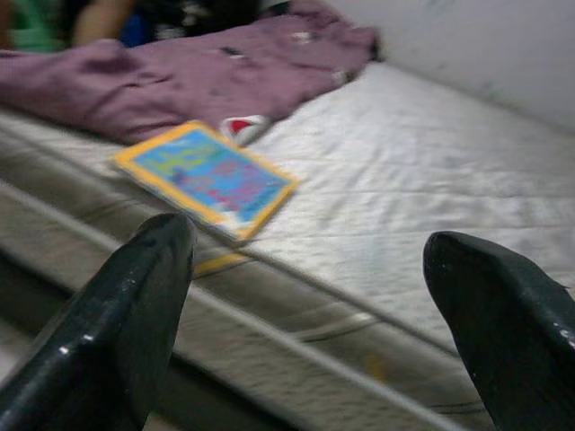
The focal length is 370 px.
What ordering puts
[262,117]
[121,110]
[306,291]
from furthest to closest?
[262,117] > [121,110] > [306,291]

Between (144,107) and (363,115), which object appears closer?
(144,107)

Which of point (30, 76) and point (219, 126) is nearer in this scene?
point (30, 76)

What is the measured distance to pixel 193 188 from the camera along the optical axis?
1.416 ft

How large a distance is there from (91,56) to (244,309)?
0.386 m

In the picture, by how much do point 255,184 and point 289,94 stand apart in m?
0.360

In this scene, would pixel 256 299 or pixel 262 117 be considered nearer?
pixel 256 299

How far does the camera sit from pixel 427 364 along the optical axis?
35.4 centimetres

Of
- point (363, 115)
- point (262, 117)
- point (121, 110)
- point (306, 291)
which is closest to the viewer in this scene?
point (306, 291)

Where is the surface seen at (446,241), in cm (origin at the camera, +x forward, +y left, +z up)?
(9.0, -3.9, -0.6)

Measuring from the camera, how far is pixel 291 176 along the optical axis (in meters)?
0.552

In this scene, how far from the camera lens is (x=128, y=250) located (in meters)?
0.072

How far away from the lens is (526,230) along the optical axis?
1.996 feet

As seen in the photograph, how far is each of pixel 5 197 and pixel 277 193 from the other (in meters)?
0.342

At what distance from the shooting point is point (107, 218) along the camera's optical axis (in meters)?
0.422

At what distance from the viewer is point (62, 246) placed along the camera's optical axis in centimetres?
46.0

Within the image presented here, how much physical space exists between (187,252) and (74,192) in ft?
1.336

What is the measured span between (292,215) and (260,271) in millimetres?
107

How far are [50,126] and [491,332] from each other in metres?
0.557

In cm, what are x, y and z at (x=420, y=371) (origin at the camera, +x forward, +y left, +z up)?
(35.5, -12.7, -15.1)

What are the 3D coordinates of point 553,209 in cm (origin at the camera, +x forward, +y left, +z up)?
(71.6, -52.3, 1.6)

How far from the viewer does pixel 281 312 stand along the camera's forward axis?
1.261 ft

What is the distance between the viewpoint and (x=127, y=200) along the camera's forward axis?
41.4 centimetres
